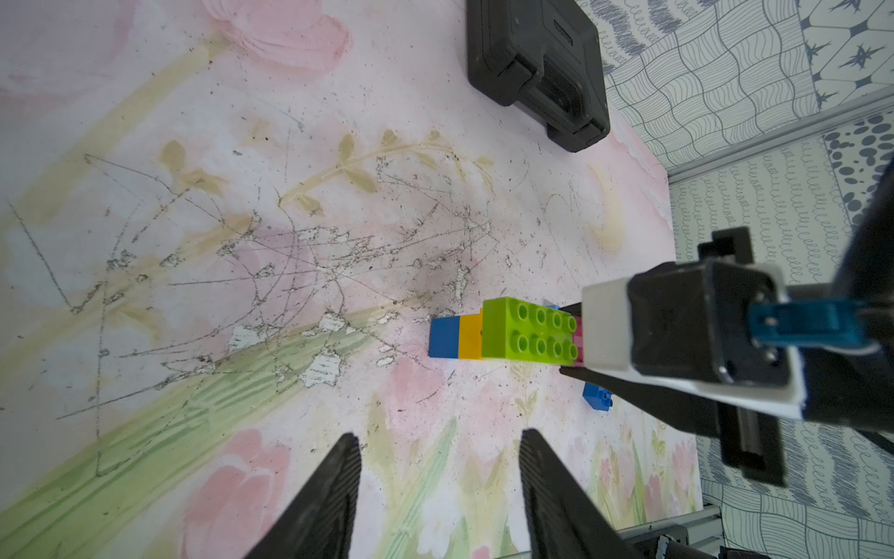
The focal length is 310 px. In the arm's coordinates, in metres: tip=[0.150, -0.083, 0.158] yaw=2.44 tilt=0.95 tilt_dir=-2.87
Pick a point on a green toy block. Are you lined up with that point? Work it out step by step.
Green toy block: pixel (504, 329)
Going straight down, the gripper lands at: (303, 403)
Offset right in the image ≈ 0.069 m
Offset up in the image ≈ 0.040 m
Image right, in the arm's axes = (cos(yaw), sin(yaw)) = (cos(2.44), sin(2.44)) = (-0.764, 0.645)
Image up, in the arm's axes = (-sin(yaw), cos(yaw)) = (-0.645, -0.764)
Move = offset right × image right + offset up × image up = 0.069 × (-0.764, 0.645) + 0.040 × (-0.645, -0.764) = (-0.079, 0.014) m
Target = tip + move = (0.150, -0.083) + (-0.079, 0.014) = (0.071, -0.069) m
Distance to move = √((-0.079)² + 0.014²) = 0.080 m
Lined up (within 0.02 m)? 0.080 ≥ 0.02, so no
